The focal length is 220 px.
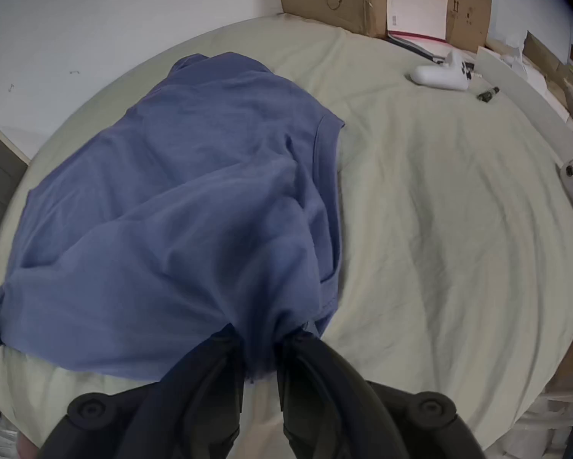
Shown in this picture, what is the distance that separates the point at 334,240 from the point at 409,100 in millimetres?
198

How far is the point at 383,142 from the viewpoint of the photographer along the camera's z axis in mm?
164

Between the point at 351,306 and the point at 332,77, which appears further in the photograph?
the point at 332,77

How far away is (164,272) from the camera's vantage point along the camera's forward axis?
0.132 meters

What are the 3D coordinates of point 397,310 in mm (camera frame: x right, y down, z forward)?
(63, 44, 106)

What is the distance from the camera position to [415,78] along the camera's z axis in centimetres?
21.2

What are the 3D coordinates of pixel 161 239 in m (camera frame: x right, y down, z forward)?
(-0.088, 0.006, 0.136)

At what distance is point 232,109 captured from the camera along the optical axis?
217 mm

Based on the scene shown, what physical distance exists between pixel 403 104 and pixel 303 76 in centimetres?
12.7

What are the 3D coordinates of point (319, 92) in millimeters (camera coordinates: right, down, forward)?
(40, -151, 209)

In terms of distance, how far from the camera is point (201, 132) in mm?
206

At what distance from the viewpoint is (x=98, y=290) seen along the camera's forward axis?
5.04 inches

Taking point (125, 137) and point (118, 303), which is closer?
point (118, 303)

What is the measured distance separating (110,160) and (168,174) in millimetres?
125

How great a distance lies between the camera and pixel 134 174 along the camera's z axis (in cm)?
19.3

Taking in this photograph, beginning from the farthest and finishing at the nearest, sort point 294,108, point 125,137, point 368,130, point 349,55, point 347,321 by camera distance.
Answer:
point 349,55 > point 125,137 > point 294,108 > point 368,130 > point 347,321

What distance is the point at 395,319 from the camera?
104mm

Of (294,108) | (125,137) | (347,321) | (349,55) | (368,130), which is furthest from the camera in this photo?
(349,55)

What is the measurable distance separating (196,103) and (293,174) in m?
0.176

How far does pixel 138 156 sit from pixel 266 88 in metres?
0.169

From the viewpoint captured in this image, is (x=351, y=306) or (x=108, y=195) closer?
(x=351, y=306)

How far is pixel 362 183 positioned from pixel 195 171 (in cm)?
14.0

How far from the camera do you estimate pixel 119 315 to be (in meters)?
0.122
